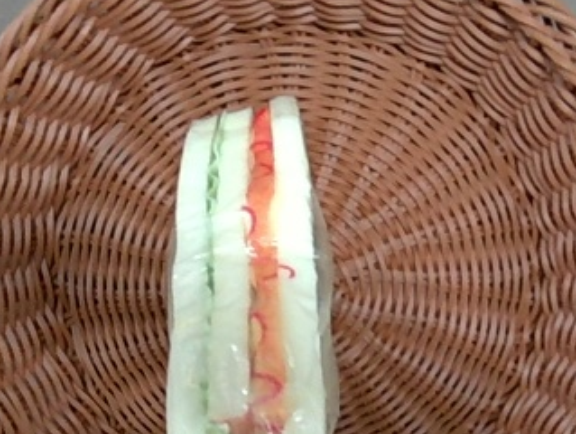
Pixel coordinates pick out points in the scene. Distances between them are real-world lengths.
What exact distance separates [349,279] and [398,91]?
0.083 m

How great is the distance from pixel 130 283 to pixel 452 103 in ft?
0.527

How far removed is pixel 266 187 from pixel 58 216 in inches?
4.58

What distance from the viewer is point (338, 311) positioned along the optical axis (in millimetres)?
310

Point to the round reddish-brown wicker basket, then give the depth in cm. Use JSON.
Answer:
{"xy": [513, 281], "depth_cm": 30.6}

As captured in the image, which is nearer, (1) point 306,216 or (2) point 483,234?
(1) point 306,216

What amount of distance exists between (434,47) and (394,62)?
0.018m

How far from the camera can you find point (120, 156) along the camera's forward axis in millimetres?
314

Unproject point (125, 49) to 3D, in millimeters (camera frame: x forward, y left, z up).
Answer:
(297, 66, 67)

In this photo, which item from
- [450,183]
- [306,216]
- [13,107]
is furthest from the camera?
[450,183]

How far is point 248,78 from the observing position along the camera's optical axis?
0.309m

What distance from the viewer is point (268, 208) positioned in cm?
24.6

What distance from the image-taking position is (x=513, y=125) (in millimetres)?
299

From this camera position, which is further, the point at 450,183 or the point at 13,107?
the point at 450,183

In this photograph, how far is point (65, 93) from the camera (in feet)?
0.966

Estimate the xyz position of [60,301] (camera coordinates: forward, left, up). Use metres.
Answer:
(0.319, 0.104, -0.039)

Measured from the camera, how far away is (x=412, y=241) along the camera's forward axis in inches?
12.03

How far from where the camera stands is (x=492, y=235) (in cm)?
30.6
